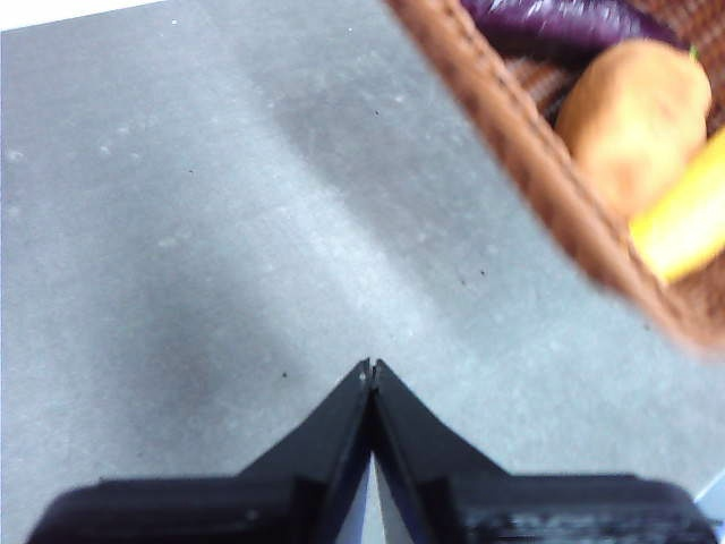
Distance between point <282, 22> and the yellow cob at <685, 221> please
I'd say 24.1 in.
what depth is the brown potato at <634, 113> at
It's 9.4 in away.
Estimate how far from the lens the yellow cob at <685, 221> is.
Close to 8.7 in.
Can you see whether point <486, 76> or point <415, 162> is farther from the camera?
Point <415, 162> is the more distant one.
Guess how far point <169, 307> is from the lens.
Point <169, 307> sits about 17.4 in away.
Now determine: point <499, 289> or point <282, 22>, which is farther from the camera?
Farther: point <282, 22>
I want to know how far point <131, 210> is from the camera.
19.3 in from the camera.
